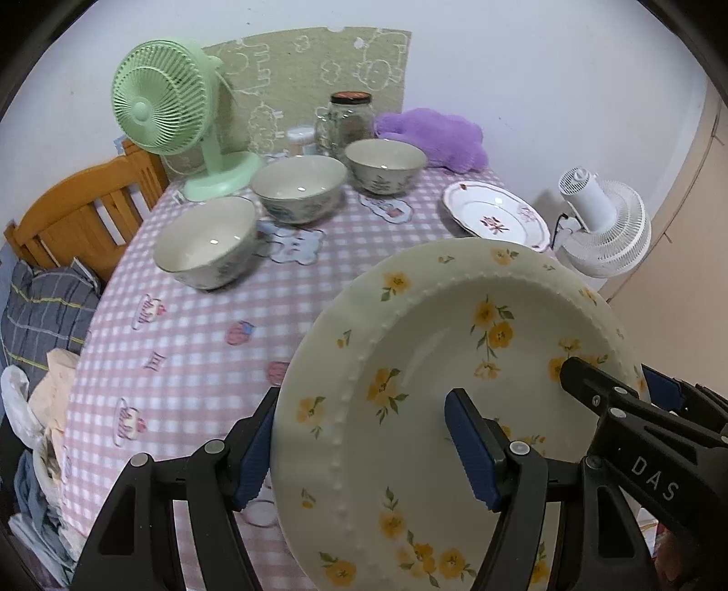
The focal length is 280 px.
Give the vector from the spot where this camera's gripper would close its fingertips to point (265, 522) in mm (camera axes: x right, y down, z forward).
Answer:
(-82, 131, 40)

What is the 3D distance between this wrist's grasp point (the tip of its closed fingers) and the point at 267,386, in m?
0.14

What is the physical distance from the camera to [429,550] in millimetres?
90

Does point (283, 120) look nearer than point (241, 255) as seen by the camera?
No

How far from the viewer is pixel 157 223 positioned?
1.211 feet

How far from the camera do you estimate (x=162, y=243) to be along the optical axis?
0.798 feet

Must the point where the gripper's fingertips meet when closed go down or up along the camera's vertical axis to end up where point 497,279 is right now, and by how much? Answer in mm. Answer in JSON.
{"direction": "up", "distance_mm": 53}

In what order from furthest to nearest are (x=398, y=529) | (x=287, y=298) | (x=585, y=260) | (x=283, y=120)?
(x=585, y=260), (x=283, y=120), (x=287, y=298), (x=398, y=529)

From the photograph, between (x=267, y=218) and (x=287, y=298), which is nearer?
(x=287, y=298)

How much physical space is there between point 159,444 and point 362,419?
0.765ft

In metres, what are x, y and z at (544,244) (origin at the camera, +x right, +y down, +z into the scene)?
(0.251, -0.104, 0.328)

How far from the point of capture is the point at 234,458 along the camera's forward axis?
0.225ft

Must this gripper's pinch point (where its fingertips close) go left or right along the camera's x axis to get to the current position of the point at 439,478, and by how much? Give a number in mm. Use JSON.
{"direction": "right", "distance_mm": 33}

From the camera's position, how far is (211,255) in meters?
0.30

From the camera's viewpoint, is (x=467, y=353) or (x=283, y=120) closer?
(x=467, y=353)

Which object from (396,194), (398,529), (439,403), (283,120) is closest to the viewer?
(398,529)

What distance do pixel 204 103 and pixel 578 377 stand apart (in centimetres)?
46.8

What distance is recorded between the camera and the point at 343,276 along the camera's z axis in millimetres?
312

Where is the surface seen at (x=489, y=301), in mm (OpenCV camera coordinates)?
(60, -8, 128)

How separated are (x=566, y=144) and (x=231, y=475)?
2.815 ft

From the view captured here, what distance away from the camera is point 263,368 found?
0.25 m

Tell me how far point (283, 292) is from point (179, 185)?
1.369 ft

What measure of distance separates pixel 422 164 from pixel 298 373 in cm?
35.4

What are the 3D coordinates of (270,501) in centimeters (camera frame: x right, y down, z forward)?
(-7.8, 14.9, 18.1)

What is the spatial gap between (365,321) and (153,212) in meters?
0.53

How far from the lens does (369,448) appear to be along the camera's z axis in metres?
0.10

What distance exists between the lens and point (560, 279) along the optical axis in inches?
4.96
